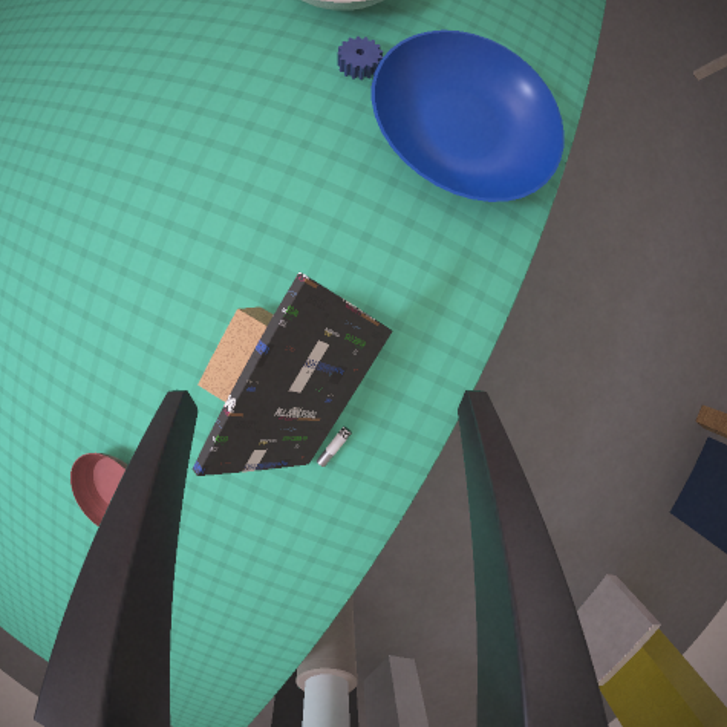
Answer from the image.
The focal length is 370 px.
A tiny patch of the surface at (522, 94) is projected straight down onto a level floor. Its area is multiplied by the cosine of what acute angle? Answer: 43°.
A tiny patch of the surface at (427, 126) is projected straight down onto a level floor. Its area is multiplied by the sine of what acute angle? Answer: 89°.
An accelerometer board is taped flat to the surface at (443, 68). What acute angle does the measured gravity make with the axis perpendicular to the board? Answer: 33°.
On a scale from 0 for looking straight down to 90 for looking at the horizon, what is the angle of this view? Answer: 10°.
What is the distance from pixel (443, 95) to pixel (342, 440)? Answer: 35.7 cm.
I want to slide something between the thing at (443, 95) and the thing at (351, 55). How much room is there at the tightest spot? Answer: 1.5 cm.
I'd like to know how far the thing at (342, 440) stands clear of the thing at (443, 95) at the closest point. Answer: 23.0 cm.
